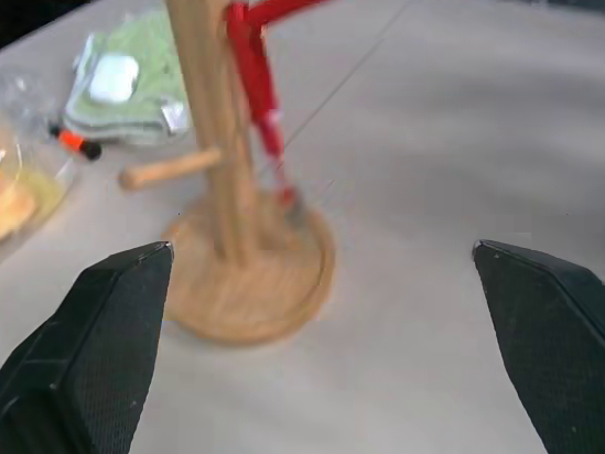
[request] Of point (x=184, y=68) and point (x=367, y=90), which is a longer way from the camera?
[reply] point (x=367, y=90)
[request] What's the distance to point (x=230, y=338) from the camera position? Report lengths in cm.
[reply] 26.1
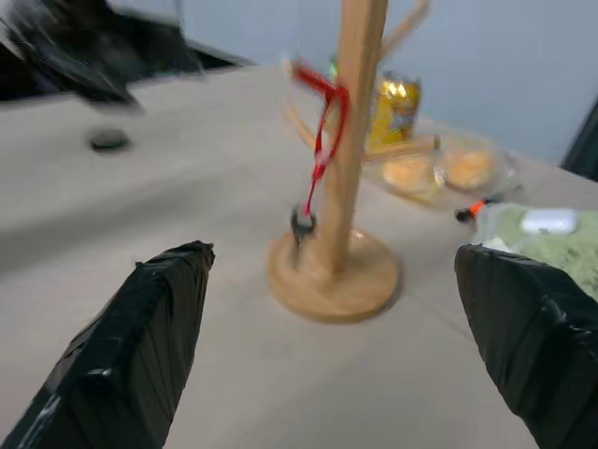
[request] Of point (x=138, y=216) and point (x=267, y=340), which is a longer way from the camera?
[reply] point (x=138, y=216)
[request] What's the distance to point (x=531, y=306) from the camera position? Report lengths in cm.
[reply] 6.8
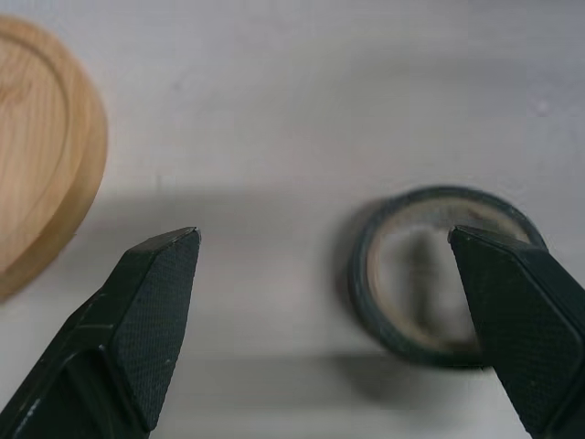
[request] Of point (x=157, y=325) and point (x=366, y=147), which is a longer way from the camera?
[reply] point (x=366, y=147)
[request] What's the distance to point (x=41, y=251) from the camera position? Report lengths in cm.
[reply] 11.6
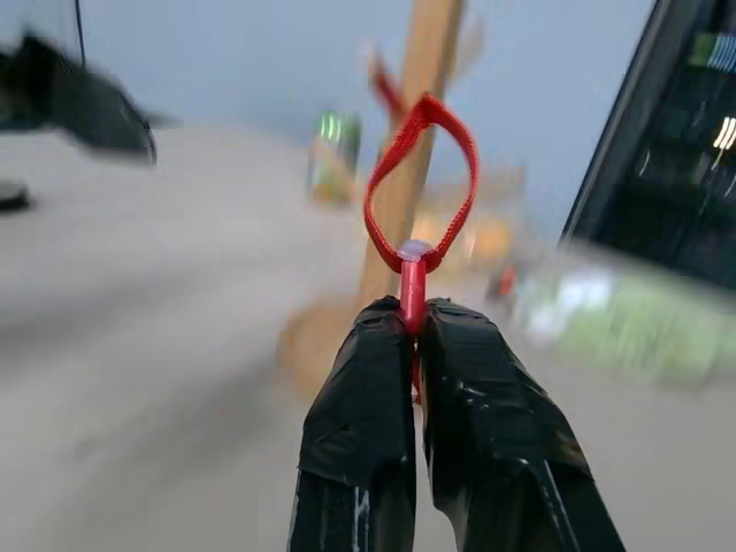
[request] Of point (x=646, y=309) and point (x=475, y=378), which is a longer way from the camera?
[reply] point (x=646, y=309)
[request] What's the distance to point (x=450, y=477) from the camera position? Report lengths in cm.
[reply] 6.5
